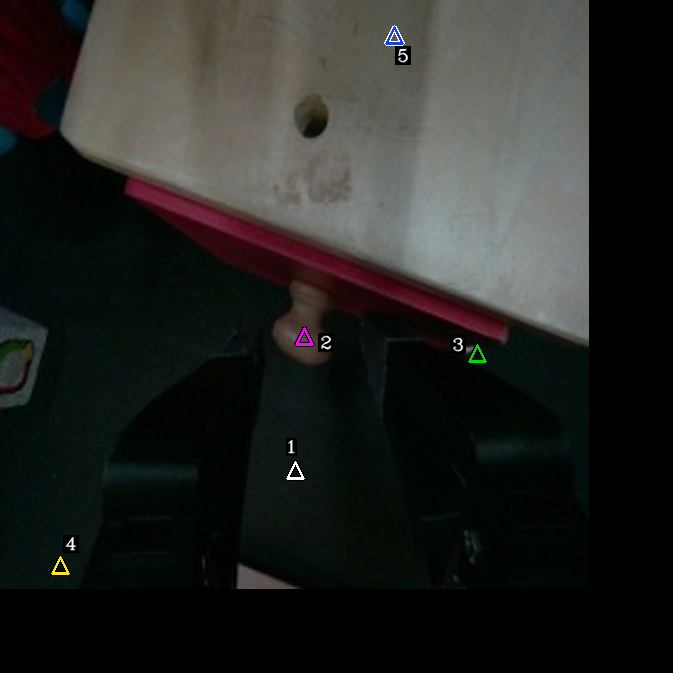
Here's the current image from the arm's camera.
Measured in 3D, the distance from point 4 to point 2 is 20 centimeters.
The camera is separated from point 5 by 9 centimeters.
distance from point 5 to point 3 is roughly 13 centimeters
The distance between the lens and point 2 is 14 centimeters.
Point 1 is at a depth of 20 centimeters.
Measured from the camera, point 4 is 22 centimeters away.
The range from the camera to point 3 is 18 centimeters.
